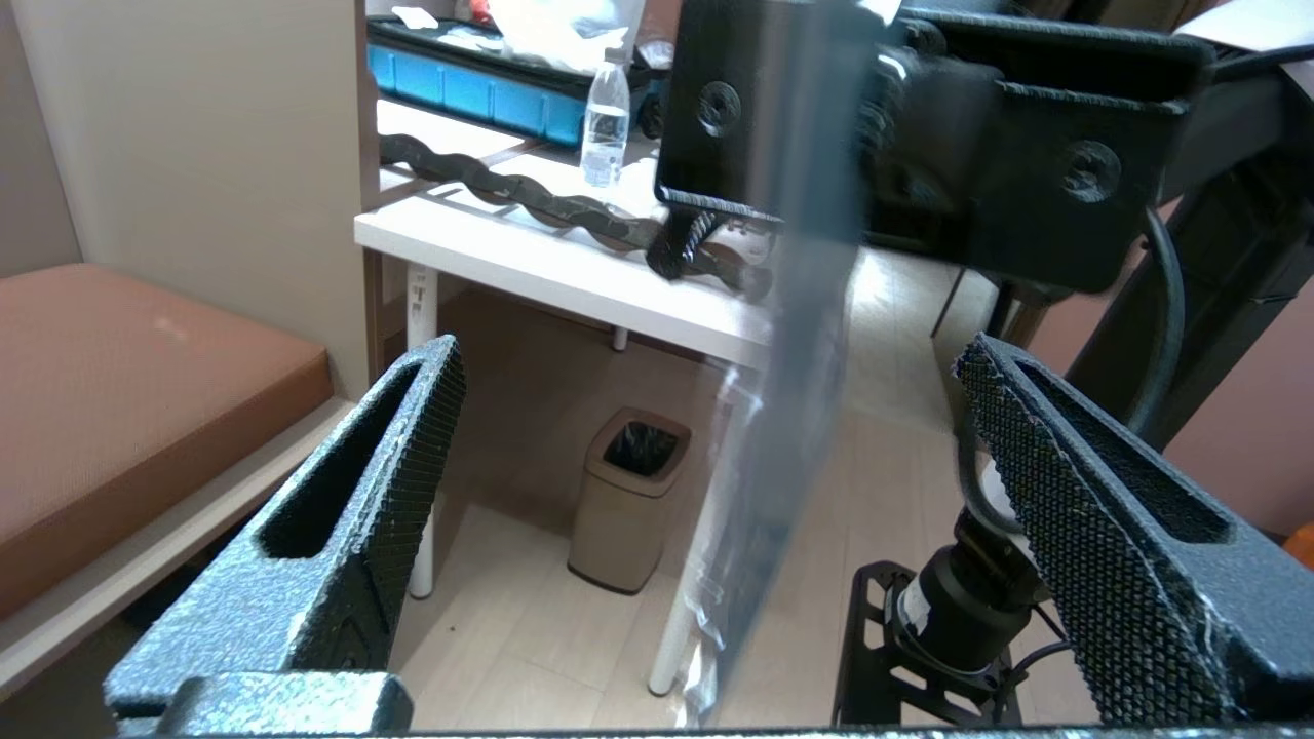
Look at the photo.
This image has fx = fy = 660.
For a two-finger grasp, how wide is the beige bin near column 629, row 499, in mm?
Approx. 172 millimeters.
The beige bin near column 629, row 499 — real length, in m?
Approx. 0.360 meters.
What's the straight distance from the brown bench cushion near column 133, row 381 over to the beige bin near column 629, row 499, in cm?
Approx. 72.6 centimeters.
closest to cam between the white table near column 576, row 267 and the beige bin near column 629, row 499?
The white table.
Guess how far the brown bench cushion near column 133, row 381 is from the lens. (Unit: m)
Approx. 0.771 meters.
